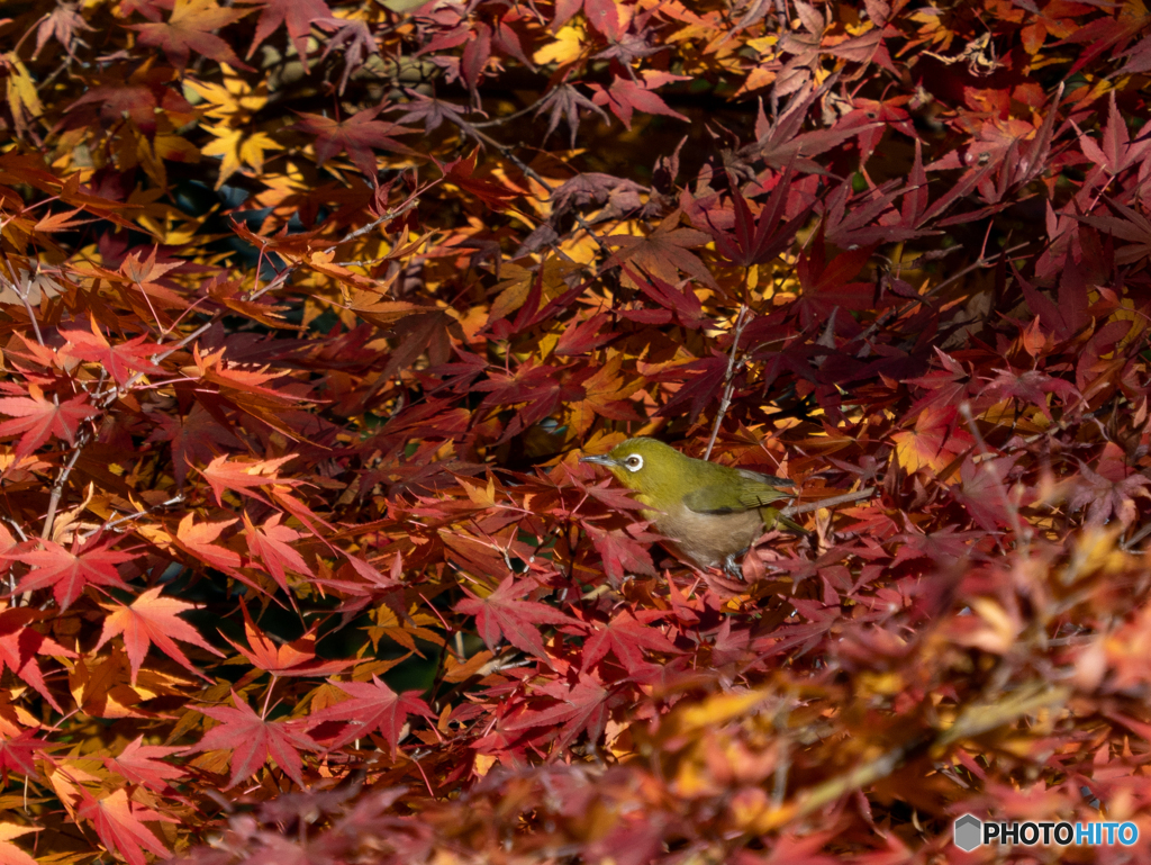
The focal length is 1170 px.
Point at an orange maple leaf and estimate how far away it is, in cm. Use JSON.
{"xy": [153, 629], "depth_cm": 44.9}
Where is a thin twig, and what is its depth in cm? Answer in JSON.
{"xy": [727, 378], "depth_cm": 54.4}
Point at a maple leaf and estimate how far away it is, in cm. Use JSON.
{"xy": [254, 740], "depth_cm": 46.3}
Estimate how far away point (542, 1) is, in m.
0.728
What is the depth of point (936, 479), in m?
0.453
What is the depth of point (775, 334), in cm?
53.0
